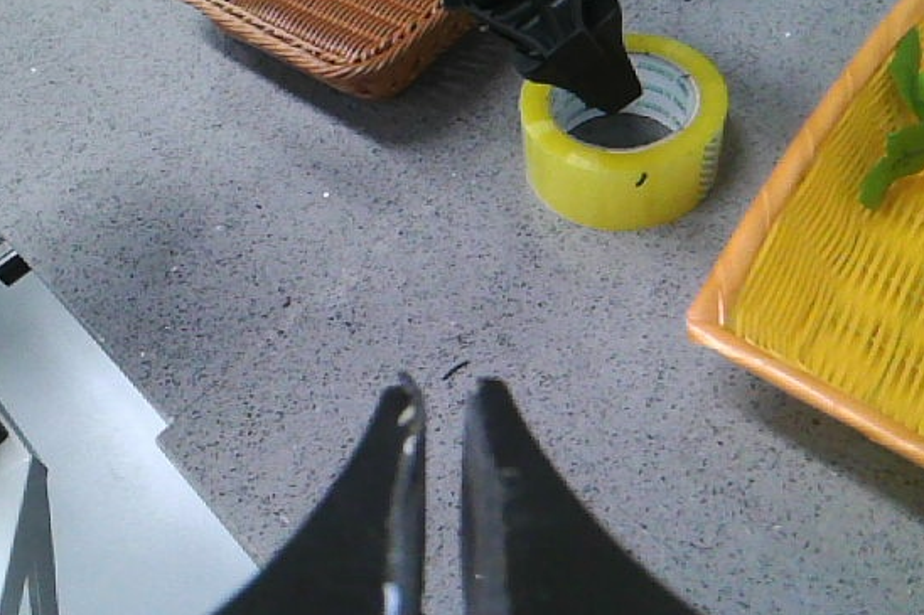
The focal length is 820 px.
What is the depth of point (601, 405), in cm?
39.6
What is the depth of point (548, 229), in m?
0.467
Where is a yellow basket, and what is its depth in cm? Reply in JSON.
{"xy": [832, 295], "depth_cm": 39.5}
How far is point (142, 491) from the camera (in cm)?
123.1
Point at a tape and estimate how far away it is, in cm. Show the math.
Pixel: (641, 182)
Edges: (523, 131), (722, 131)
Apparent span = 722 - 523 = 199 px
Real span ≈ 10.3 cm
Distance from the camera = focal length × real span / apparent span = 820 × 10.3 / 199 = 42.4 cm
